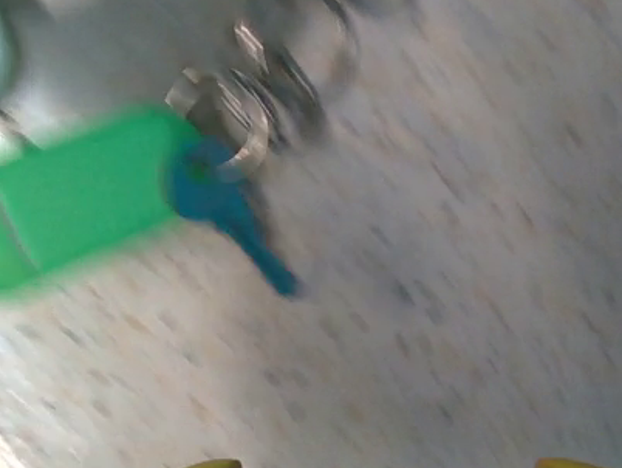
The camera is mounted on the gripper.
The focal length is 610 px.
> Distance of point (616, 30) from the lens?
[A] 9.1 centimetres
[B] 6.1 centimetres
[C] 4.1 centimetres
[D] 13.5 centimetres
D
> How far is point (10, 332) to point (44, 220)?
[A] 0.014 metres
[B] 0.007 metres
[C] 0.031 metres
C
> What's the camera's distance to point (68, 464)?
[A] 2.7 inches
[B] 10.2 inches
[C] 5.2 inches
C
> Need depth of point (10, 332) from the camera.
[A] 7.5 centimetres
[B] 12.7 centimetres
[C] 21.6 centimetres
B
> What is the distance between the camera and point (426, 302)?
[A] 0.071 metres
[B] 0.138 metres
B
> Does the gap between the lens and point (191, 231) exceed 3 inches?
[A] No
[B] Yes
B
